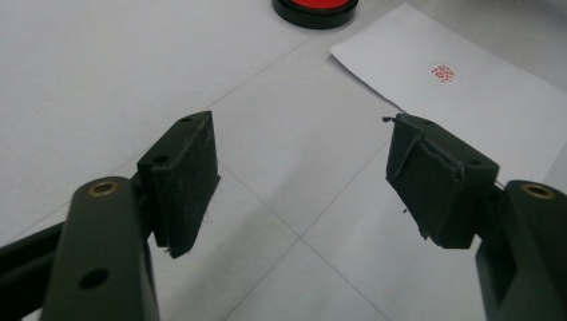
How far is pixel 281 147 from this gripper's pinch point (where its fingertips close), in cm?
5.7

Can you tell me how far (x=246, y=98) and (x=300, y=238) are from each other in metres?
0.092

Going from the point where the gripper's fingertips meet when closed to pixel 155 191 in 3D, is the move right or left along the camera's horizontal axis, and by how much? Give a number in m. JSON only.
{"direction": "left", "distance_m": 0.037}

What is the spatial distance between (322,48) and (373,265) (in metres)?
0.151

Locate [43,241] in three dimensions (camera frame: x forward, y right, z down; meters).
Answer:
(0.063, -0.052, 0.018)

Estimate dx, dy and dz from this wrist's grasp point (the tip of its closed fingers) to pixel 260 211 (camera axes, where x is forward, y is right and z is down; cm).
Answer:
(3.7, -1.6, 3.0)

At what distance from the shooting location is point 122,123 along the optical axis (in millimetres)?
164

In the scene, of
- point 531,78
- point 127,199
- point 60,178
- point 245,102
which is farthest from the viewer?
point 531,78

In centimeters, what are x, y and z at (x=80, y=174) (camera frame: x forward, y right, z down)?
(14.7, -10.3, 0.7)

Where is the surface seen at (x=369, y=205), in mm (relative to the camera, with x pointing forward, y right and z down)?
(151, 45, 23)

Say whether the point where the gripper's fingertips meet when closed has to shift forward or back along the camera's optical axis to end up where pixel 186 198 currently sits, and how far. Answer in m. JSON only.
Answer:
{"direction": "back", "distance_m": 0.028}

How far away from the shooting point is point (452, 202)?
0.077m

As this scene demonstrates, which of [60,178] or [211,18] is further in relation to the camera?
[211,18]

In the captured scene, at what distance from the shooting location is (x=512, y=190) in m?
0.070

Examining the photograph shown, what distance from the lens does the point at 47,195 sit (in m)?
0.140

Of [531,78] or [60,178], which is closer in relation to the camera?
[60,178]

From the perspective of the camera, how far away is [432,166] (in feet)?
0.280

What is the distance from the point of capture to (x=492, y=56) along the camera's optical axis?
0.722 ft

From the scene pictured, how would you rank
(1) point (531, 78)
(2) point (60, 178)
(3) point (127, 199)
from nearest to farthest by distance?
(3) point (127, 199), (2) point (60, 178), (1) point (531, 78)

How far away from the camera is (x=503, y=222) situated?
0.067m

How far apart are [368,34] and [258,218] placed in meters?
0.167

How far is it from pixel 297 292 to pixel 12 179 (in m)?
0.149

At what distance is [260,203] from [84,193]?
87mm

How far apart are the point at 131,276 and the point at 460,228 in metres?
0.082

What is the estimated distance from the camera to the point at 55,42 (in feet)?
0.632

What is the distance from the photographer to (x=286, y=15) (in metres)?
0.219

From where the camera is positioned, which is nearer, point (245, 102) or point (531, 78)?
point (245, 102)
